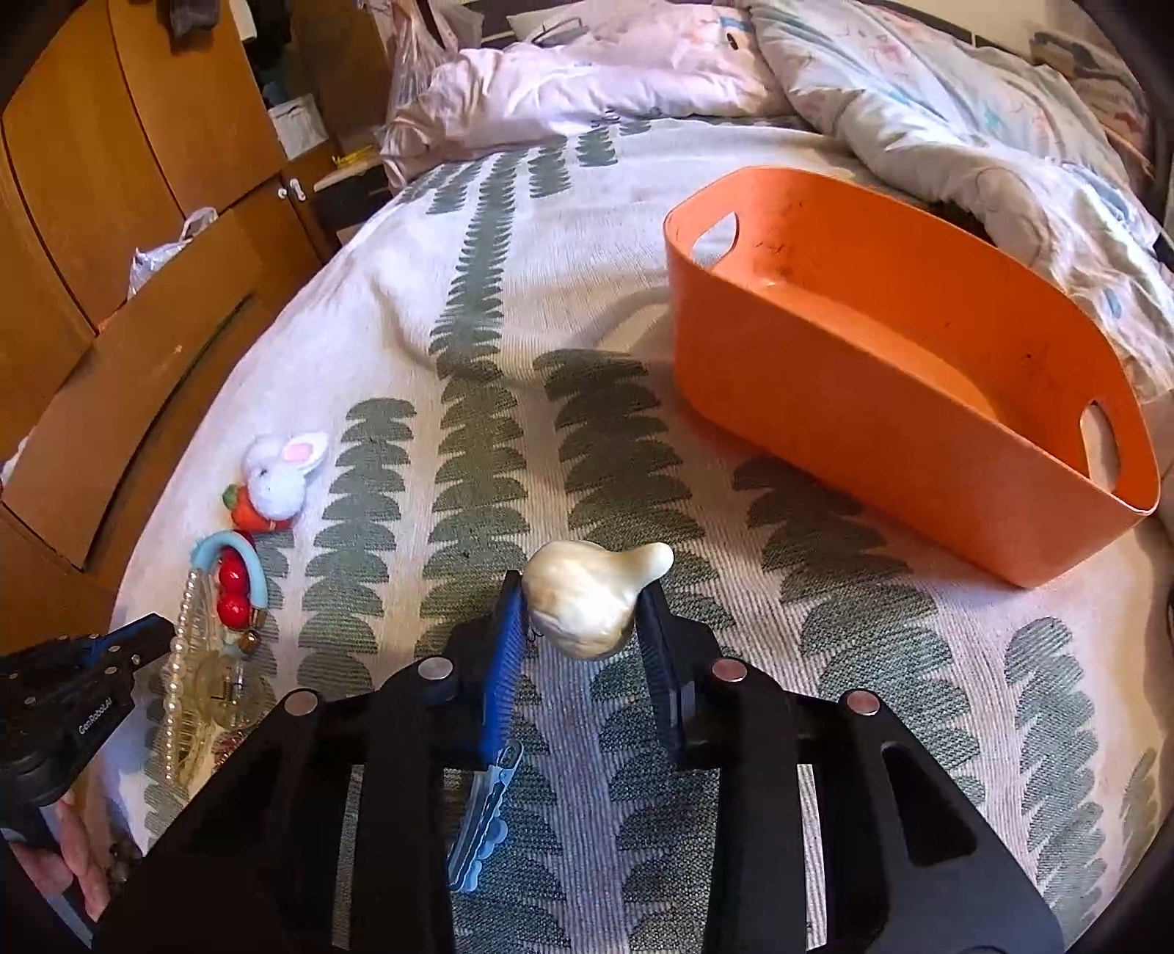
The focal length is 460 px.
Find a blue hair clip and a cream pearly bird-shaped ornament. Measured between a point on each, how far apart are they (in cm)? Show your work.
Blue hair clip: pixel (485, 823), depth: about 10.0 cm
Cream pearly bird-shaped ornament: pixel (588, 613), depth: about 10.8 cm
Difference across the image: about 7.3 cm
Depth difference = 10.8 - 10.0 = 0.8 cm
Straight-line distance = sqrt(difference across the image^2 + depth difference^2) = sqrt(7.3^2 + 0.8^2) = 7.3 cm
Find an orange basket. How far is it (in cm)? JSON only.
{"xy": [918, 412], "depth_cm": 8.7}
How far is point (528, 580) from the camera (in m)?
0.115
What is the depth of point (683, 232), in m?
0.131
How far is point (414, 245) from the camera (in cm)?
36.9
